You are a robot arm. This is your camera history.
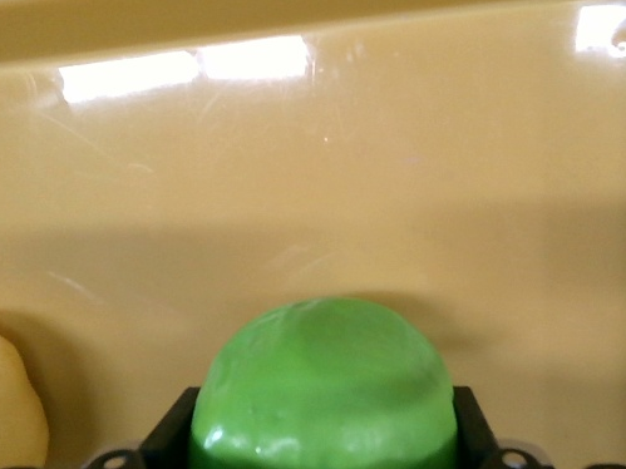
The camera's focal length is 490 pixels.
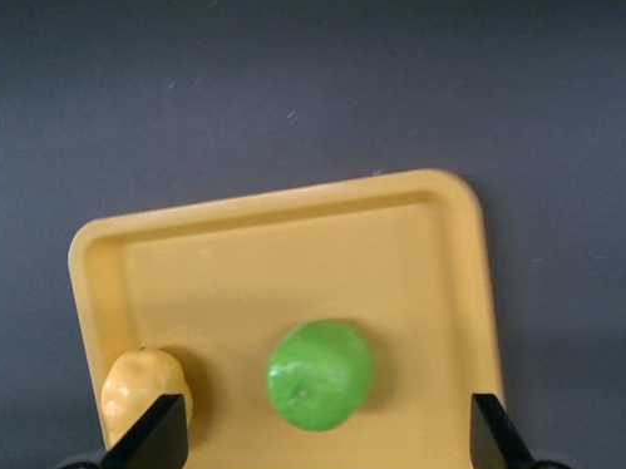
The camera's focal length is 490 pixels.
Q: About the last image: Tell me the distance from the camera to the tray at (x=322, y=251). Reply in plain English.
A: Approximately 37.9 cm.
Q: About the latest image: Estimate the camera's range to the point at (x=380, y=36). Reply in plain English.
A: It's 35.1 cm away.
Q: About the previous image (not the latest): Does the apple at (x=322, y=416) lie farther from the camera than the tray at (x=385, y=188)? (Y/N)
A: N
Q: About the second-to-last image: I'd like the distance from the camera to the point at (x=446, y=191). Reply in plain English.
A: Somewhere near 15.8 cm.
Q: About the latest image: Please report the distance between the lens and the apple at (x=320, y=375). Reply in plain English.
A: About 32.5 cm from the camera.
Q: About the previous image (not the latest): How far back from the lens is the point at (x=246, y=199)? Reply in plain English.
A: It's roughly 17.1 cm from the lens.
